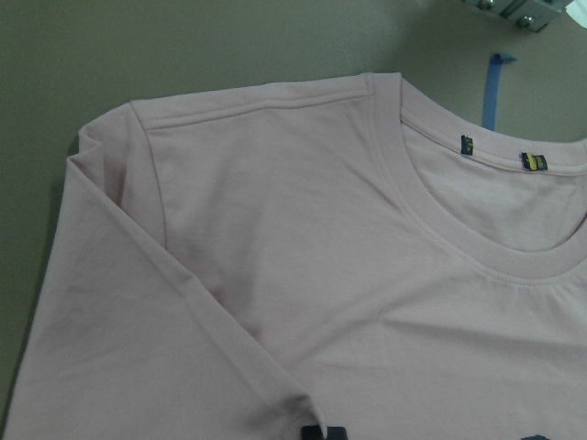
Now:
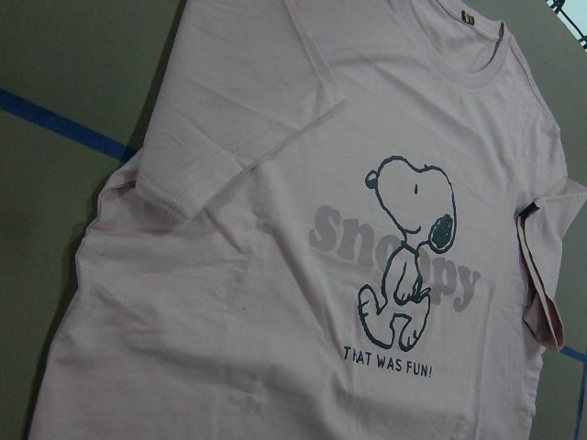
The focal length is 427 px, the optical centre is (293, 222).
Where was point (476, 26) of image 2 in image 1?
[552, 167]
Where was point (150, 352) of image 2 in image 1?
out of view
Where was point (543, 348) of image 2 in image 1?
out of view
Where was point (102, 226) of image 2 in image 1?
out of view
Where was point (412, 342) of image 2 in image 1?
out of view
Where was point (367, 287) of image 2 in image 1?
out of view
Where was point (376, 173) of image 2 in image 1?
out of view
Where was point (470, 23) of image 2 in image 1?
[541, 168]
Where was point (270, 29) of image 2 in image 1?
[180, 353]
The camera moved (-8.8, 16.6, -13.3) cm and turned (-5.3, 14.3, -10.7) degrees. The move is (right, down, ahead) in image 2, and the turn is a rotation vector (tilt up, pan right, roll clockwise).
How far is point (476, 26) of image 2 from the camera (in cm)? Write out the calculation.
Same point in image 1: (552, 167)
Lens distortion: small
Without the rotation = (552, 167) rotated by (5.3, -14.3, 10.7) degrees = (434, 170)
Shift in y = 170 - 26 = 144 px
Pixels from centre = 170 - 222 = -52 px
Depth = (focal length * move down - pixels from centre * move ahead) / shift = (427 * 16.6 - (-52) * (-13.3)) / 144 = (7088.2 - 691.6) / 144 = 6396.6 / 144 = 44.4 cm
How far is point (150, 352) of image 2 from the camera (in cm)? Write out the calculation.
Same point in image 1: out of view, so can't triangulate
Estimated depth: about 25.3 cm
